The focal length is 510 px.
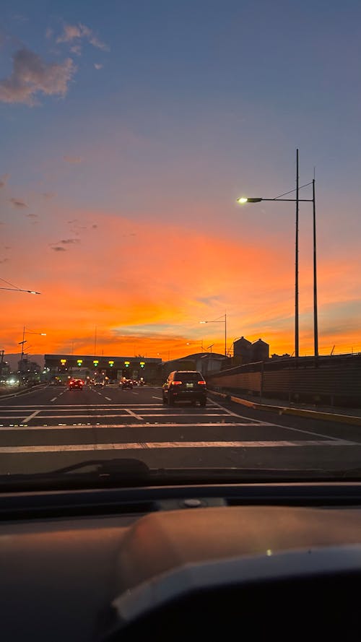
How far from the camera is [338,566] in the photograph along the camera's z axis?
6.12 feet

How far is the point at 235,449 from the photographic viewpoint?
10.4 m

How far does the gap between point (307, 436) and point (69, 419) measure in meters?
8.59

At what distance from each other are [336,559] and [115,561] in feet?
3.09

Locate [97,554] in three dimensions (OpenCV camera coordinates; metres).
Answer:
(-0.39, 1.11, 2.42)

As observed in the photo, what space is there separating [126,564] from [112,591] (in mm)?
202

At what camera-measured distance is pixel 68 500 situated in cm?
339

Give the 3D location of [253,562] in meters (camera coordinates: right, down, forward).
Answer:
(0.27, 0.88, 1.87)

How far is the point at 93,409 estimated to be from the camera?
22.6 metres

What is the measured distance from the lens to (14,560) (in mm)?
2381

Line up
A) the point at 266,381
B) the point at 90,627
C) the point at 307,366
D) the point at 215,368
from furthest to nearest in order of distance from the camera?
the point at 215,368 > the point at 266,381 > the point at 307,366 > the point at 90,627

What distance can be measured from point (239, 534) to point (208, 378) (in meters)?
53.1

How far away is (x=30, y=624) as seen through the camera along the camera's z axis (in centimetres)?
182

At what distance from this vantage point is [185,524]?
259cm

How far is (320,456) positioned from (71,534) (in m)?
6.60

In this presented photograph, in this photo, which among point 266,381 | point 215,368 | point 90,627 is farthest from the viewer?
point 215,368

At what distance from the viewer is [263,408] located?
2192 centimetres

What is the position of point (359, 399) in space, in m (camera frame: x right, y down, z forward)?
(6.63, 2.92, 18.97)

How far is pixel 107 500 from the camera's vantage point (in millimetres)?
3426

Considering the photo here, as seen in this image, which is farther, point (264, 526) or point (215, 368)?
point (215, 368)

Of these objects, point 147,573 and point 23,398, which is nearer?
point 147,573

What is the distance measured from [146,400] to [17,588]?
28419 millimetres
